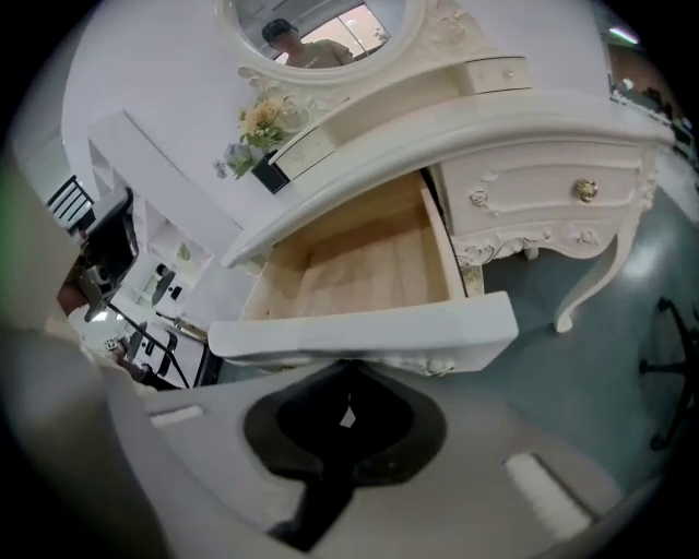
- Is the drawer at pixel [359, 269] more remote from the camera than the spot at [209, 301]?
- No
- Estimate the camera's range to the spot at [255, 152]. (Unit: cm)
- 47.2 cm
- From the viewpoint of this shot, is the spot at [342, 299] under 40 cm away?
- Yes
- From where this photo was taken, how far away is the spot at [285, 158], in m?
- 0.400 m
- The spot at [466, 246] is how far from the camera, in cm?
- 24.3 cm
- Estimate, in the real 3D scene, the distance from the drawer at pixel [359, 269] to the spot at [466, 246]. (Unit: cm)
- 19.3 cm
